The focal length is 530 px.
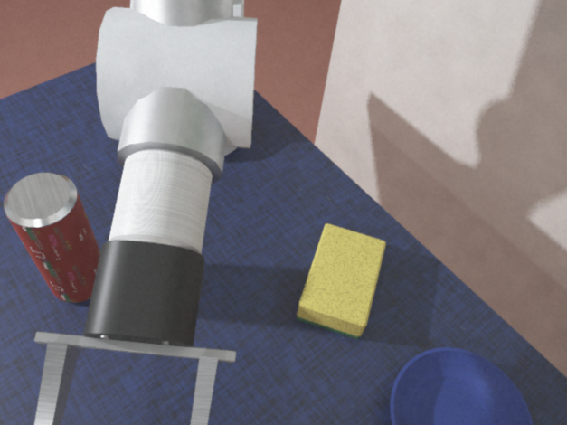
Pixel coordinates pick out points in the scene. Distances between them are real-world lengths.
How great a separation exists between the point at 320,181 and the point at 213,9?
284 mm

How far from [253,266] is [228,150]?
151mm

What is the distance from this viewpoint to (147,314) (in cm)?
30.1

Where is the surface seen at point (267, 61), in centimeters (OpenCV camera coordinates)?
(-6.4, -59.7, 208.3)

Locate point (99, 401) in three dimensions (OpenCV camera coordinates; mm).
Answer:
(-155, 160, 446)

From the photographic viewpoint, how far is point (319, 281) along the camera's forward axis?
493 millimetres

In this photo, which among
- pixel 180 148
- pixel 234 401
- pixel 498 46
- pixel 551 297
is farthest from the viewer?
pixel 551 297

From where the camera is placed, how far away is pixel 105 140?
616 mm

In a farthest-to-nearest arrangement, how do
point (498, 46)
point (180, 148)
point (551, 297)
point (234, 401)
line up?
point (551, 297) > point (498, 46) > point (234, 401) > point (180, 148)

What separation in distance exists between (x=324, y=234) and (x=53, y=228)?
0.248m

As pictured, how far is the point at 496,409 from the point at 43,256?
405 mm

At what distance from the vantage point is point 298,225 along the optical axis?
1.864 feet

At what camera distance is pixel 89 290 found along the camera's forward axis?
485 millimetres

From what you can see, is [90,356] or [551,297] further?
[551,297]

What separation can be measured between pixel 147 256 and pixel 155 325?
0.041 meters

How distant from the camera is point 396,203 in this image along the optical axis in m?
1.128

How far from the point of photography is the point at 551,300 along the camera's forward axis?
3.005ft

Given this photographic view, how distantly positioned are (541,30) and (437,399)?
51.1 centimetres

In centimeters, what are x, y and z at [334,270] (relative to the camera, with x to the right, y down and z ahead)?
(4.8, 5.5, 50.1)

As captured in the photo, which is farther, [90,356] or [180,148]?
[90,356]

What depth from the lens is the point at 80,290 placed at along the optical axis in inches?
18.74

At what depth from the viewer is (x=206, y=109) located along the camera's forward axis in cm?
34.7
